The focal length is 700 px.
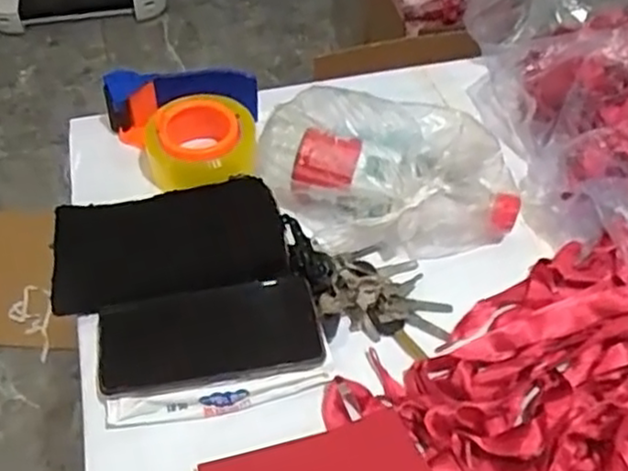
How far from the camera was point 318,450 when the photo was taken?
473mm

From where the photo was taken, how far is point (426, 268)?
61.1 cm

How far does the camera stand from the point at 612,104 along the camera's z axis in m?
0.638

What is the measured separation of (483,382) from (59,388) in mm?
1084

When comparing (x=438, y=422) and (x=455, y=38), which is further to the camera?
(x=455, y=38)

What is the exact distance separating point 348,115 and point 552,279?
0.216 m

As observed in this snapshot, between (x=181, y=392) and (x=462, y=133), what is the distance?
0.311 m

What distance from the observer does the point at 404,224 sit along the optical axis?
1.898 feet

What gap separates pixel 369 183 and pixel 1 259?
4.263 feet

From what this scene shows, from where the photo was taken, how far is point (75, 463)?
127.3 cm

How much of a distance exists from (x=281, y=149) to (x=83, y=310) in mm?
218

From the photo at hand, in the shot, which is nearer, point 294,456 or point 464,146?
point 294,456

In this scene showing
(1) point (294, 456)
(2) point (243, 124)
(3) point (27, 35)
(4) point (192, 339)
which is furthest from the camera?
(3) point (27, 35)

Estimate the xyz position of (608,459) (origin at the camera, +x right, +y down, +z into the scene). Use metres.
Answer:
(0.191, 0.147, 0.490)

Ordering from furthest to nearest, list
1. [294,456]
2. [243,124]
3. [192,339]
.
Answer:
[243,124]
[192,339]
[294,456]

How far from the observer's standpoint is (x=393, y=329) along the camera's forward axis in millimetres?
561

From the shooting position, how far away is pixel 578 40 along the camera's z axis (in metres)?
0.648

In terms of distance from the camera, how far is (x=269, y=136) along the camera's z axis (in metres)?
0.613

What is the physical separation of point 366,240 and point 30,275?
122.1 cm

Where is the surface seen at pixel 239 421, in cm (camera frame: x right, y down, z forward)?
(-5.5, 13.5, 51.3)

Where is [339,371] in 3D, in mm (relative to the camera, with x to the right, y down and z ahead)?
(18, 100, 526)

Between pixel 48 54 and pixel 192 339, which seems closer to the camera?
pixel 192 339

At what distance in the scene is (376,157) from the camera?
0.599 meters
